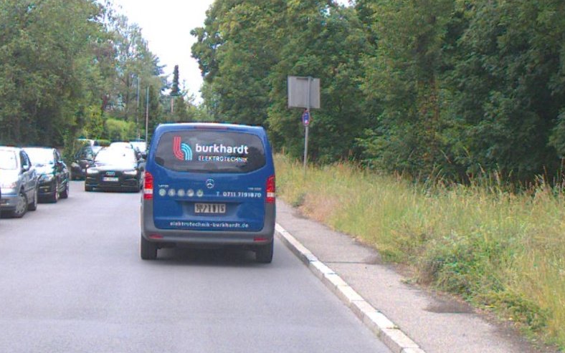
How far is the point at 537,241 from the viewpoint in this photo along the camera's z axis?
41.9 feet

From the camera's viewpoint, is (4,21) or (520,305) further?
(4,21)

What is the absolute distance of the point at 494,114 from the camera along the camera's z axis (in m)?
38.7

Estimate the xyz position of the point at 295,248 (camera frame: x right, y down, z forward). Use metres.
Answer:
(0.19, 1.08, 18.22)

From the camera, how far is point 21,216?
78.8 feet

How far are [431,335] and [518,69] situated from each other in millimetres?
28280

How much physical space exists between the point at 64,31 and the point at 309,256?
41.0 m

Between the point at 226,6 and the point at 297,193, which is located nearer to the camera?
the point at 297,193

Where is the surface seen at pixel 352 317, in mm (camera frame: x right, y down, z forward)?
(657, 1275, 11059)

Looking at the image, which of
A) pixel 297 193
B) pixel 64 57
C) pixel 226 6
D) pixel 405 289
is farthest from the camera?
pixel 226 6

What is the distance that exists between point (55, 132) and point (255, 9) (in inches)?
513

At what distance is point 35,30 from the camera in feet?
163

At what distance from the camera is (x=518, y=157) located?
38515 millimetres

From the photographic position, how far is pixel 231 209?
1501 centimetres

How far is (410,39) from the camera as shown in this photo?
89.9ft

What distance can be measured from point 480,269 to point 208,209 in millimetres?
3998

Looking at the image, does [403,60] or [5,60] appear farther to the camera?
[5,60]

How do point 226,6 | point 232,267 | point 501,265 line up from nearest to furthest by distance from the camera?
point 501,265, point 232,267, point 226,6

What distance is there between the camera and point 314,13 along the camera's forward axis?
5657 centimetres

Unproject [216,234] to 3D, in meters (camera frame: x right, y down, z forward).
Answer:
(-0.86, 0.71, 15.04)

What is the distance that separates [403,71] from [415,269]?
53.6 ft

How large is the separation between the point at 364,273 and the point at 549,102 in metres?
28.1

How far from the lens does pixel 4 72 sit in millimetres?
52208
